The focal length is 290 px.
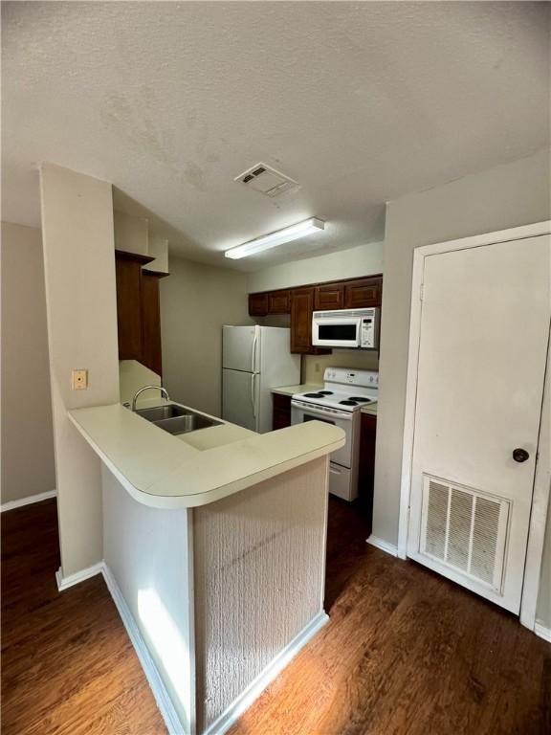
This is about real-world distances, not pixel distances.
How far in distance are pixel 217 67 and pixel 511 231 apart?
1557 mm

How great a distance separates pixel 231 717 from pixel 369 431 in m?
1.98

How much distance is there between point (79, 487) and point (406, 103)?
8.54 feet

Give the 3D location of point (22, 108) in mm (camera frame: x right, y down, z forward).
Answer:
(-1027, -1051, 1196)

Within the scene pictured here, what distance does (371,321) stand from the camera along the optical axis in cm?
278

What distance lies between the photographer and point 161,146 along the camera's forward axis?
144cm

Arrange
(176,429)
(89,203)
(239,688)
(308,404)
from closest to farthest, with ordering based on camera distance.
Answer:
(239,688) < (89,203) < (176,429) < (308,404)

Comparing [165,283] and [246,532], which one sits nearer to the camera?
[246,532]

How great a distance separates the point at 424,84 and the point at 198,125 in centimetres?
91

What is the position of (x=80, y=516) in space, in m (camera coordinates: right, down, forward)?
(-1.24, 0.94, 1.87)

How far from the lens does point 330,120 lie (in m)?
1.26

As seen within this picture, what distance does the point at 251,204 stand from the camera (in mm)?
2061

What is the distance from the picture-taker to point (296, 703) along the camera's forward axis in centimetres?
124

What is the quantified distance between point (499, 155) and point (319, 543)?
7.11 ft

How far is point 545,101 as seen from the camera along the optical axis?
1167 mm

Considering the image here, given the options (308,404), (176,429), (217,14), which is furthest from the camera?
(308,404)

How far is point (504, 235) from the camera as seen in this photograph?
1.56 metres

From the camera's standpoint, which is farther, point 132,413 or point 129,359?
point 129,359

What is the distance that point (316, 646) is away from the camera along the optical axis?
148cm

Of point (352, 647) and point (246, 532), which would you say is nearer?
point (246, 532)

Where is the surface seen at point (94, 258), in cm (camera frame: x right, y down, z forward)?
(-110, -66, 179)

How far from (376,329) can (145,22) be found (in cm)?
244

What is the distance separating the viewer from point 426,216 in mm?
1847
